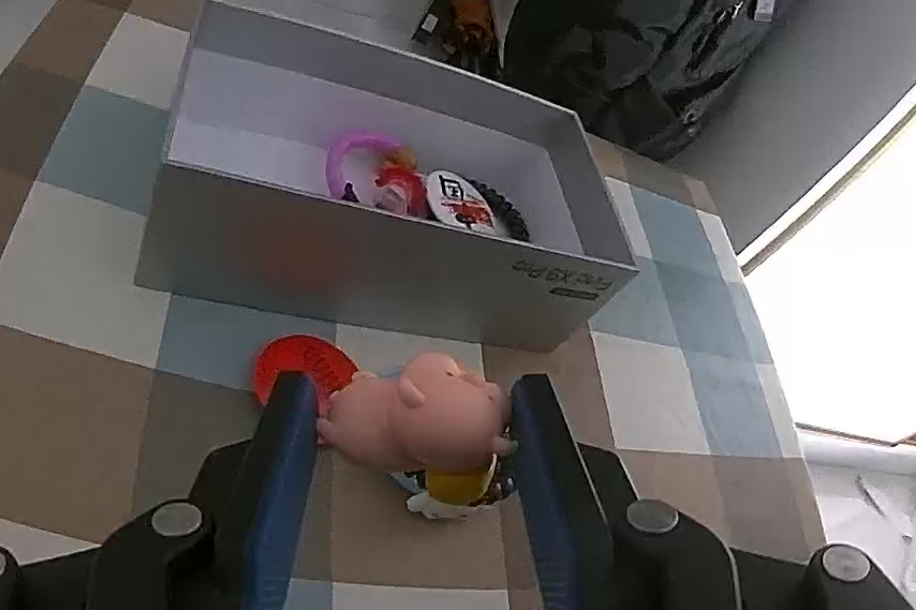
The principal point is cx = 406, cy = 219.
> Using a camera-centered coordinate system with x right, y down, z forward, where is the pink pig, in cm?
[0.5, 3.0, 10.9]
